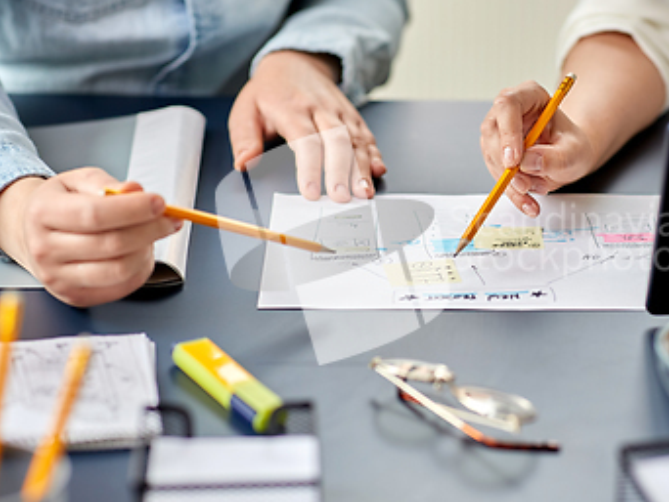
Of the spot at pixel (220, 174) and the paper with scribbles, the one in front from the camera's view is the paper with scribbles.
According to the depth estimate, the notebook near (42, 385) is 87.3 cm from the camera.
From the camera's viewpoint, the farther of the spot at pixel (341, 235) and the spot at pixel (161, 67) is the spot at pixel (161, 67).
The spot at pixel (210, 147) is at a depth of 124.1 cm.
